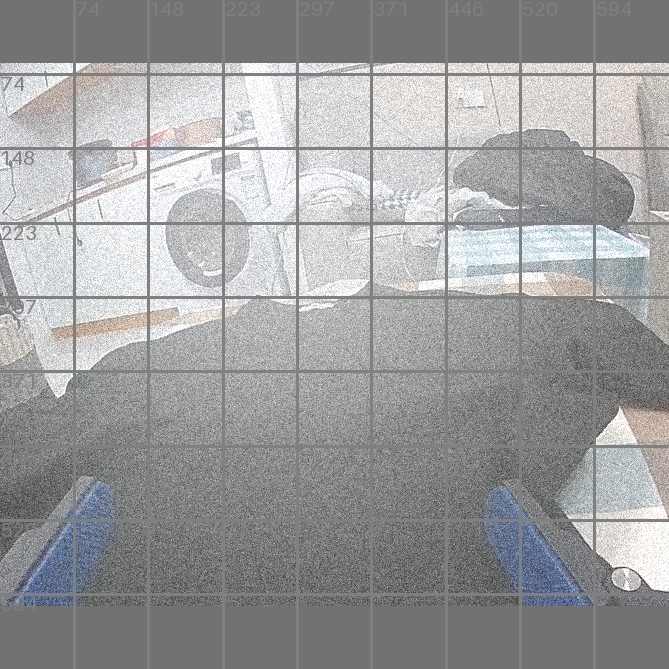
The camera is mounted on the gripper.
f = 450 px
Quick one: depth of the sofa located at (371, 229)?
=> about 2.0 meters
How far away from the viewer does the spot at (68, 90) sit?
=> about 2.5 meters
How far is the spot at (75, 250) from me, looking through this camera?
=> about 2.7 meters
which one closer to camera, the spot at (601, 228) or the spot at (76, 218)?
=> the spot at (601, 228)
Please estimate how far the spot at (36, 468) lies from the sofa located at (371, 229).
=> about 1.8 meters
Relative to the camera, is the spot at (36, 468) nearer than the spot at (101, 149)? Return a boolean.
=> true
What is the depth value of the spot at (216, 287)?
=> about 2.4 meters
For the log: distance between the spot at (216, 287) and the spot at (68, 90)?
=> about 2.0 meters
